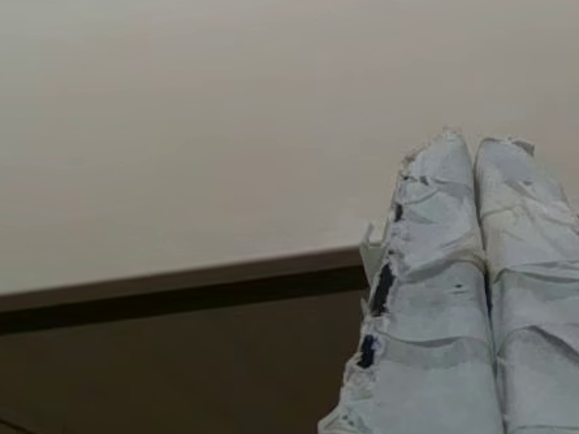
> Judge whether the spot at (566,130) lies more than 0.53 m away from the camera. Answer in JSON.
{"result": false}
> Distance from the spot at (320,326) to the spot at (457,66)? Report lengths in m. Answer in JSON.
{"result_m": 0.127}
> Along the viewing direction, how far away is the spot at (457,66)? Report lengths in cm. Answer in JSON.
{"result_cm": 32.9}
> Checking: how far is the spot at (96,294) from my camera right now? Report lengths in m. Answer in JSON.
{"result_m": 0.335}
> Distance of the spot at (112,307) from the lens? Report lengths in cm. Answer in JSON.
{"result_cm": 35.8}
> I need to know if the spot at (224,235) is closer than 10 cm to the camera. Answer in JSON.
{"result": false}
